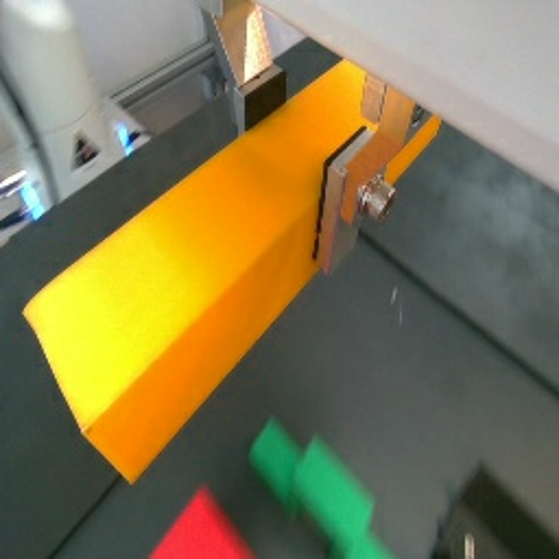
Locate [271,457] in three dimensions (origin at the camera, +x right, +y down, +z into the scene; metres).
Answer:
(-0.001, 0.129, 0.335)

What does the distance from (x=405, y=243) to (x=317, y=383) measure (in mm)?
210

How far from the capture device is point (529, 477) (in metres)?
0.37

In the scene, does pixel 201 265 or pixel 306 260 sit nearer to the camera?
pixel 201 265

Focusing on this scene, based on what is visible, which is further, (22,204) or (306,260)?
(22,204)

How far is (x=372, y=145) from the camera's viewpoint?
11.3 cm

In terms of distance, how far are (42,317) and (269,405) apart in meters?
0.33

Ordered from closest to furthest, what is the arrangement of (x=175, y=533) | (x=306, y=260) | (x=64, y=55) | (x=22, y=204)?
(x=306, y=260) → (x=175, y=533) → (x=64, y=55) → (x=22, y=204)

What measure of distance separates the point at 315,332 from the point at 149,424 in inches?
14.09

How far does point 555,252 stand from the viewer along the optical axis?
414 mm

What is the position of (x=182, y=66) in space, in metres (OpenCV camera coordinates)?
(-0.211, -0.376, 0.791)

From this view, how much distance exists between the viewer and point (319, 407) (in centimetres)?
40.5

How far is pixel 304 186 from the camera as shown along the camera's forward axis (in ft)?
0.43

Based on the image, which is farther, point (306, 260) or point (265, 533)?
point (265, 533)

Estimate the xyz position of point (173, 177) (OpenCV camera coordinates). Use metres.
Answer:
(-0.112, -0.088, 0.383)

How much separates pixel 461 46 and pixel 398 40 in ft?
0.04

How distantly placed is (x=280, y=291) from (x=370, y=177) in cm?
4.8

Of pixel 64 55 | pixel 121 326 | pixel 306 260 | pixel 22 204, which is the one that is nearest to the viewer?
pixel 121 326

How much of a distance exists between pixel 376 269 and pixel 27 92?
465mm

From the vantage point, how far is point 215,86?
942mm

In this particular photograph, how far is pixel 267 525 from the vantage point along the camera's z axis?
34.6cm

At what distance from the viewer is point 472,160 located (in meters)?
0.46

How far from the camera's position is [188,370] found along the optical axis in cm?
11.2
